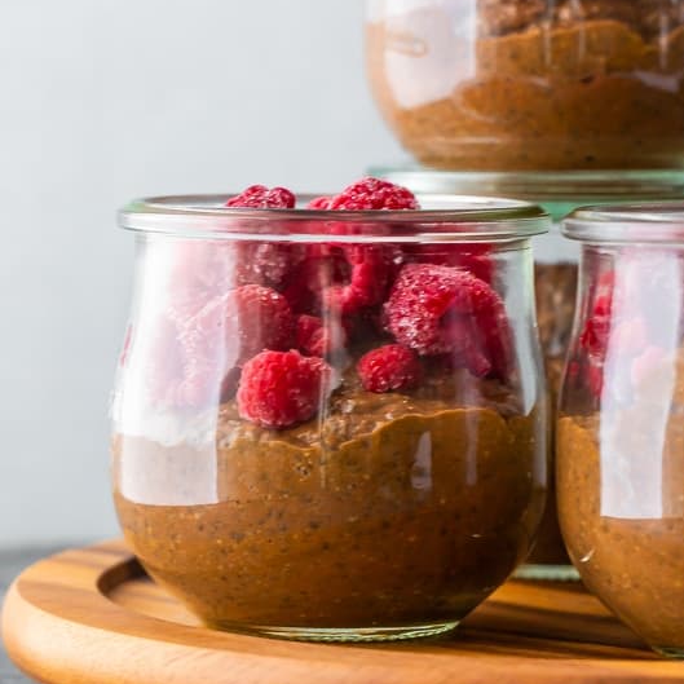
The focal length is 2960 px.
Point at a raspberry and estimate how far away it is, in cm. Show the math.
Position in the image: (450, 317)
Edge pixels: (395, 283), (511, 354)
Span in pixels = √((511 − 395)² + (354 − 283)²) = 136 px
Actual span ≈ 2.5 cm
Distance = focal length × actual span ÷ span in pixels = 2960 × 2.5 ÷ 136 = 54.4 cm
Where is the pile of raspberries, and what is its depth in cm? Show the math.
Position in the image: (322, 313)
Edge pixels: (159, 331), (495, 292)
Span in pixels = √((495 − 159)² + (331 − 292)²) = 338 px
Actual span ≈ 6.3 cm
Distance = focal length × actual span ÷ span in pixels = 2960 × 6.3 ÷ 338 = 55.2 cm
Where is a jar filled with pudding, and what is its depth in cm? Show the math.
Position in the image: (330, 409)
Edge pixels: (310, 638), (349, 188)
Span in pixels = √((349 − 310)² + (638 − 188)²) = 452 px
Actual span ≈ 8.4 cm
Distance = focal length × actual span ÷ span in pixels = 2960 × 8.4 ÷ 452 = 55.0 cm
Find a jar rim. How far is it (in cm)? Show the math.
Position in the image: (327, 224)
Edge pixels: (118, 216), (548, 220)
Span in pixels = √((548 − 118)² + (220 − 216)²) = 430 px
Actual span ≈ 8.0 cm
Distance = focal length × actual span ÷ span in pixels = 2960 × 8.0 ÷ 430 = 55.1 cm
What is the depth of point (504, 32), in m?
0.614
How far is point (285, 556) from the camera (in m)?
0.548
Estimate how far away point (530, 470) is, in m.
0.571
